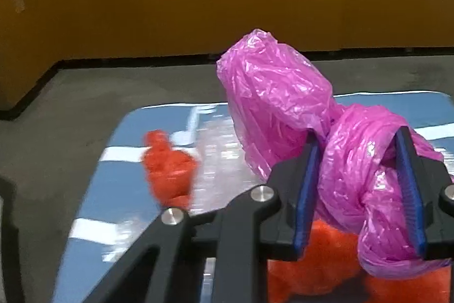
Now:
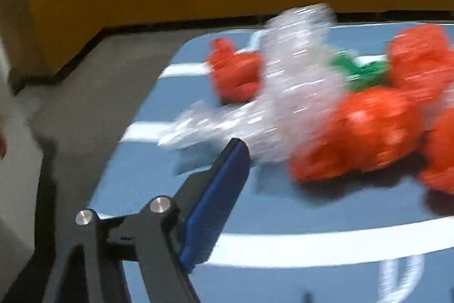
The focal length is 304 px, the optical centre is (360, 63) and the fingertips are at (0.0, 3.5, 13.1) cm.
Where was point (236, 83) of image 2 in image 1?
[172, 194]
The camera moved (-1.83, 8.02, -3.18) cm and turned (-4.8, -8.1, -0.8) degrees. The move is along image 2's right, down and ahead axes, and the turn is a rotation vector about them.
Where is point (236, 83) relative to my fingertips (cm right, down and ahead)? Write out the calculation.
Match in image 1: (172, 194)
Lens distortion: too large to triangulate
Depth by eye ≈ 29.3 cm
Right of the camera ≈ -12.7 cm
Down from the camera ≈ 2.0 cm
Offset = (right, down, depth) - fingertips = (-12.7, 2.0, 29.3) - (0.0, 3.5, 13.1) = (-12.7, -1.5, 16.2) cm
Between the fingers? no
